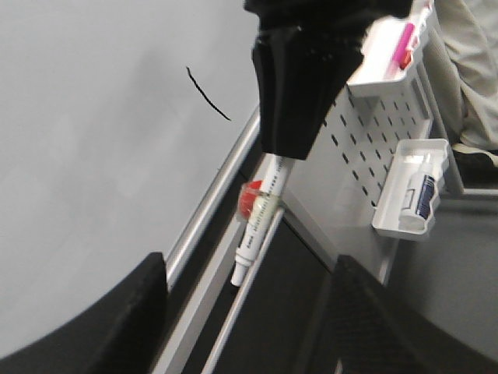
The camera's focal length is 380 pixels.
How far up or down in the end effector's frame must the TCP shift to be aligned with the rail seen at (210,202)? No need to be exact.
Down 8 cm

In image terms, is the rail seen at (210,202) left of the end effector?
Yes

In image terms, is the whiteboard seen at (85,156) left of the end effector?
Yes

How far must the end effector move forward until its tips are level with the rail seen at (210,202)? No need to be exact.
22 cm

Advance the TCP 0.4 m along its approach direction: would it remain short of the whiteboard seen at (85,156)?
No

